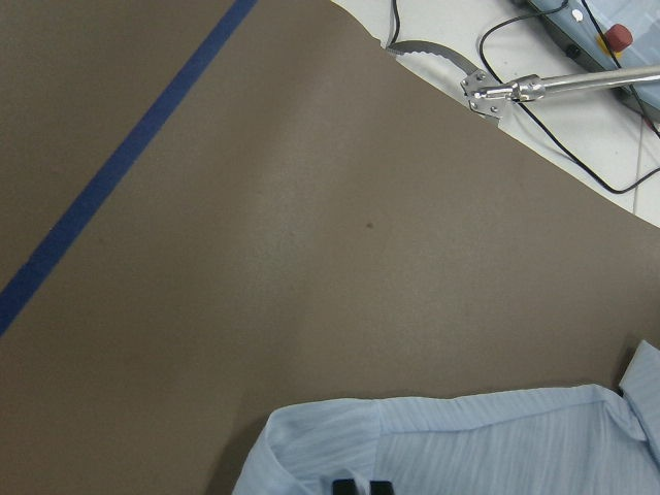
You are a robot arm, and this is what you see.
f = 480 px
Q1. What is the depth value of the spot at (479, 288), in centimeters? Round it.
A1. 27 centimeters

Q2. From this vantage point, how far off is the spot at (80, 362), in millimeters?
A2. 187 millimeters

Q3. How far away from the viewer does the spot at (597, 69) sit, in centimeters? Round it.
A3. 54 centimeters

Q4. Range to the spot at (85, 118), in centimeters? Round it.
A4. 22 centimeters

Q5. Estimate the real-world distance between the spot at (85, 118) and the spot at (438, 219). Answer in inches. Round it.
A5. 7 inches

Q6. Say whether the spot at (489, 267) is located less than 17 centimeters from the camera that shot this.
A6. no

